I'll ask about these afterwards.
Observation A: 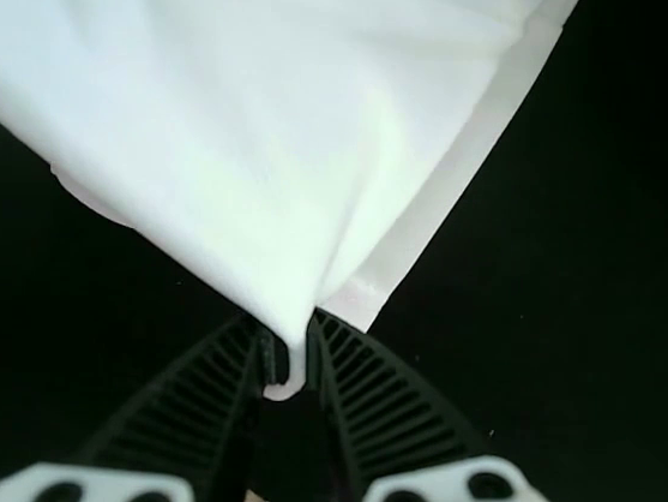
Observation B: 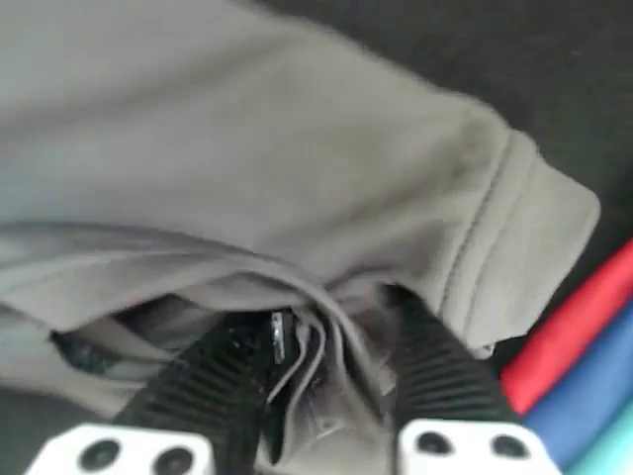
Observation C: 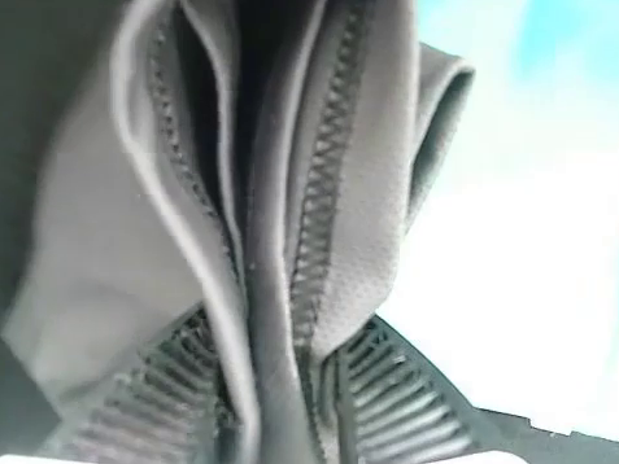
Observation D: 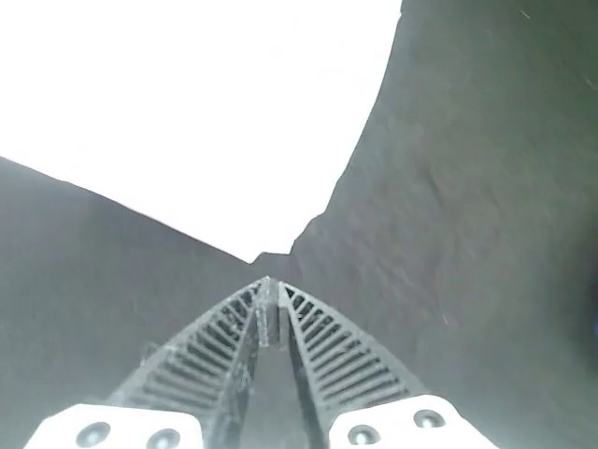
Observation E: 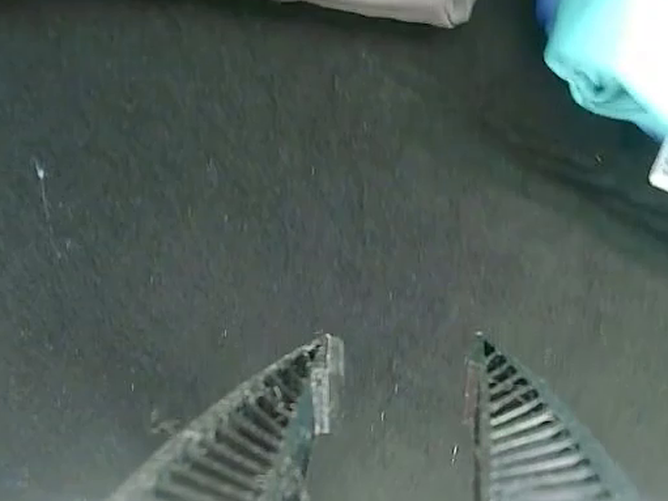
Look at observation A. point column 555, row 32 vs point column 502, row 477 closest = point column 502, row 477
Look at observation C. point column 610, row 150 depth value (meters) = 0.239
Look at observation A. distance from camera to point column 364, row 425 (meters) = 0.093
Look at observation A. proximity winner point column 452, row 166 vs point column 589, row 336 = point column 452, row 166
